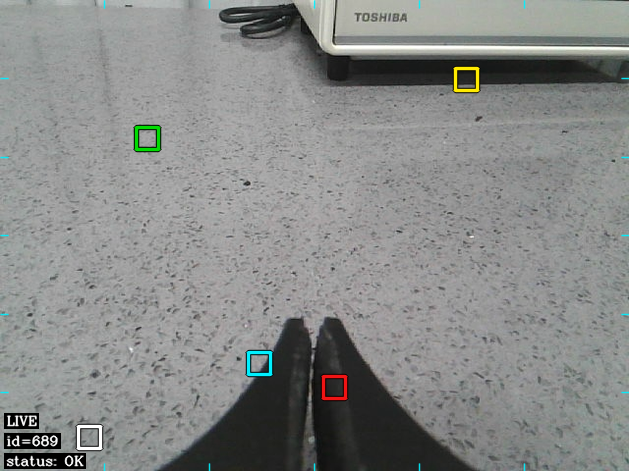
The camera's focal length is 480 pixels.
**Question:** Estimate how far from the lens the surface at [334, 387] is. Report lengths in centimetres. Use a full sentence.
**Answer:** The camera is separated from the surface at [334, 387] by 8.2 centimetres.

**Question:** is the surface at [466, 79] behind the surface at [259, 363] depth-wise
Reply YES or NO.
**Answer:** YES

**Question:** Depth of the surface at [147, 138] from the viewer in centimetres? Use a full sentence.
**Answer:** In this image, the depth of the surface at [147, 138] is roughly 29.8 centimetres.

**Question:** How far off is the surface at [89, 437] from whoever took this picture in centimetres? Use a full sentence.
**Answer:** The depth of the surface at [89, 437] is 14.1 centimetres.

